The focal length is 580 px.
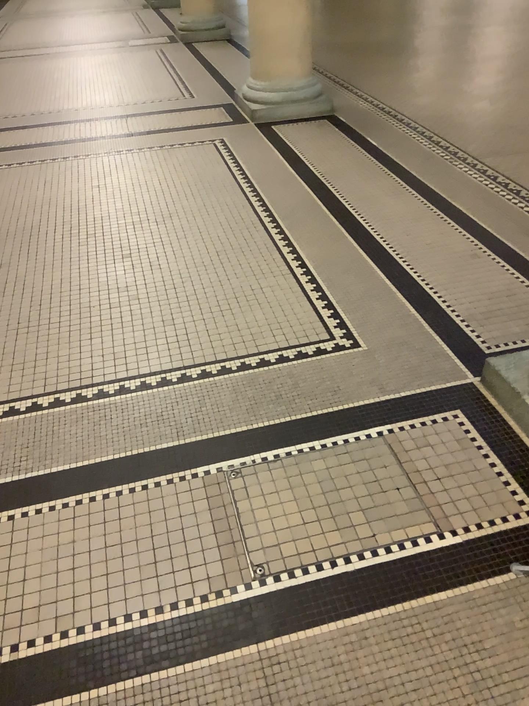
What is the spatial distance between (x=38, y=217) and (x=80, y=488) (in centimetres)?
227

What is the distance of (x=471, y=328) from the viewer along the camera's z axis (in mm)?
2432

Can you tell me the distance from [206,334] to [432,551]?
4.28 ft

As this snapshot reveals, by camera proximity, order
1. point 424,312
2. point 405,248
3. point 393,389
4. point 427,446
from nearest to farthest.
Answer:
point 427,446, point 393,389, point 424,312, point 405,248

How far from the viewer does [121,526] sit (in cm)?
172

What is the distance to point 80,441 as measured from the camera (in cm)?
201

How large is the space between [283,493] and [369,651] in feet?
1.71

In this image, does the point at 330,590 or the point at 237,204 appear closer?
the point at 330,590

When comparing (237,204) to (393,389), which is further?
(237,204)

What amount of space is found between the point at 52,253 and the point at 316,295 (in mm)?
1496

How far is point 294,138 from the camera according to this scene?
4605 millimetres

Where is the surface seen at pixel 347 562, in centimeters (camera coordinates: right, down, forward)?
(23, 59, 159)

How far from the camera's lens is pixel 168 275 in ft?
9.58

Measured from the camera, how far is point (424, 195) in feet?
11.8

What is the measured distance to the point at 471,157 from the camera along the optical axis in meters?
4.10

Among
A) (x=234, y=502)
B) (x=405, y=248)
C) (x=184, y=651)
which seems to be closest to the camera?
(x=184, y=651)

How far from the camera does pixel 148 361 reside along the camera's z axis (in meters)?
2.37

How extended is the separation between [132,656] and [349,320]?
5.16 ft

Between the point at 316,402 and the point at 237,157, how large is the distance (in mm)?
2703

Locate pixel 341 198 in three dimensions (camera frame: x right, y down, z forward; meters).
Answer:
(0.48, -0.90, 3.59)

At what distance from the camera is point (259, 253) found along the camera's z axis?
10.0 feet

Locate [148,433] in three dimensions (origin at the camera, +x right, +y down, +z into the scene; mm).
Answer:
(-399, 304, 2031)

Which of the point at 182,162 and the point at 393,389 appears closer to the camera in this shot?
the point at 393,389
